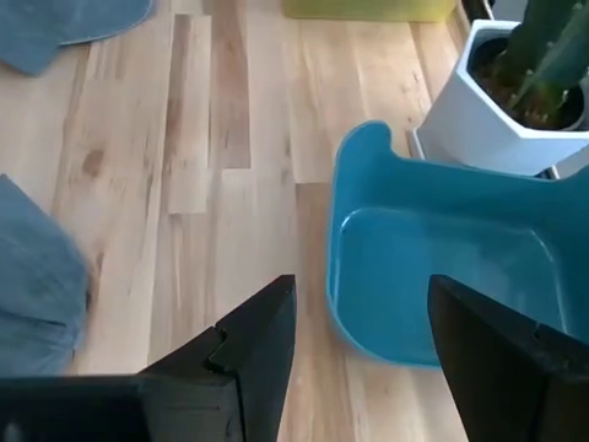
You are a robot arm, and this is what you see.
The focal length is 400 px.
i need the depth for the spot at pixel (60, 308)
(in centimeters)

32.7

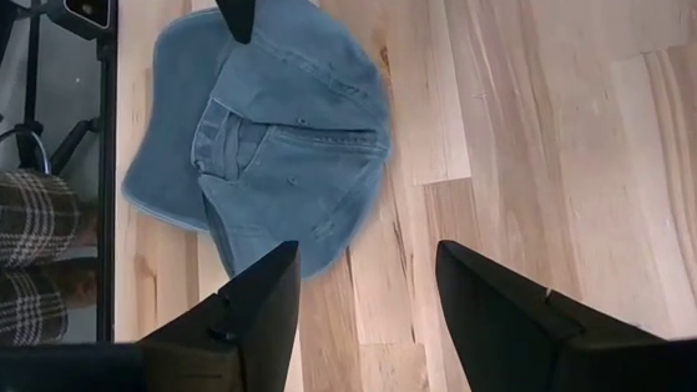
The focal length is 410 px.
i need the depth for the spot at pixel (247, 58)
(in centimeters)

29.3

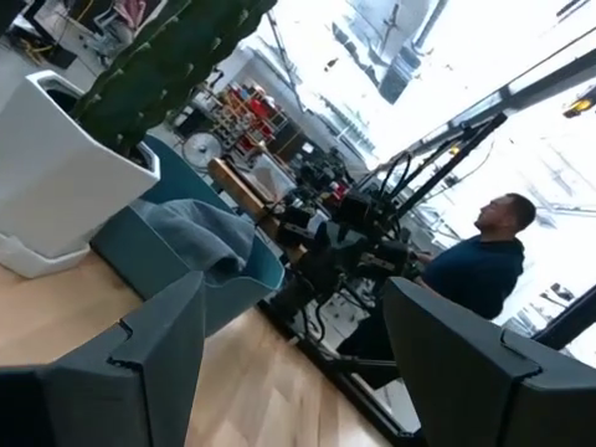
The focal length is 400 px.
i need the depth for the spot at pixel (42, 383)
(in centimeters)

3.5

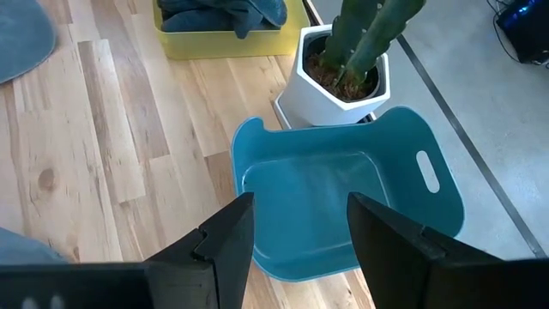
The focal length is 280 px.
i need the depth for the spot at pixel (99, 69)
(in centimeters)

43.2

